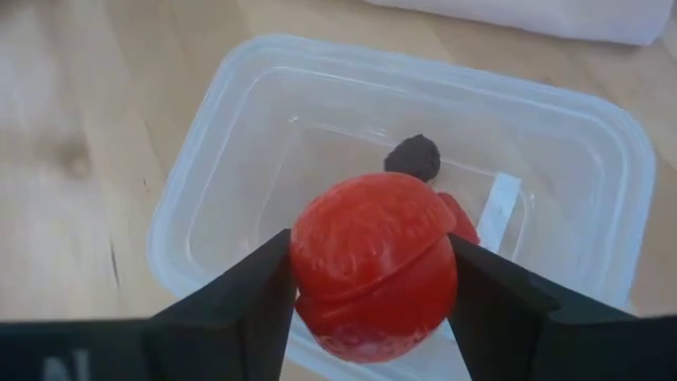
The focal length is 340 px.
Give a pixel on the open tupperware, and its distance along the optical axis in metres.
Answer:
(264, 138), 0.184 metres

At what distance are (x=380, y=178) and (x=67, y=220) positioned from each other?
0.794 ft

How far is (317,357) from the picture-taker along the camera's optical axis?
0.169 m

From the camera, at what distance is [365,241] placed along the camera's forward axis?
0.079 metres

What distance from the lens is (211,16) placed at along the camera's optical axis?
9.44 inches

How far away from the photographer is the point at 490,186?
6.65 inches

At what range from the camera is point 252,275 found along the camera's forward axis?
7.3 cm

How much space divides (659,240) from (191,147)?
207 millimetres

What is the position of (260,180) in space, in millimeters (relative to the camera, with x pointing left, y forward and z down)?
(44, 191, -6)

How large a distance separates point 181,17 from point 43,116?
0.430 feet

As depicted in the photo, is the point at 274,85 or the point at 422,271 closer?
the point at 422,271

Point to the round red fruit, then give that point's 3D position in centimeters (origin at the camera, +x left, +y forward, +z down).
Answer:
(372, 264), at (-0.7, 7.7, 1.6)

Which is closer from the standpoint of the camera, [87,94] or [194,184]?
[194,184]

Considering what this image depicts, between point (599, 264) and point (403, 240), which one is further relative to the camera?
point (599, 264)

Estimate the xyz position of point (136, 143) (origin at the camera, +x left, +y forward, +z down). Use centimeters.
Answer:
(13.7, 23.2, -3.2)

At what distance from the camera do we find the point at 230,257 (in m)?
0.180

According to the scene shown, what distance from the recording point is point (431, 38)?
0.640 feet

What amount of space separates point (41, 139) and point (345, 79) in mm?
239

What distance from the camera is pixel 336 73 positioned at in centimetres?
17.4
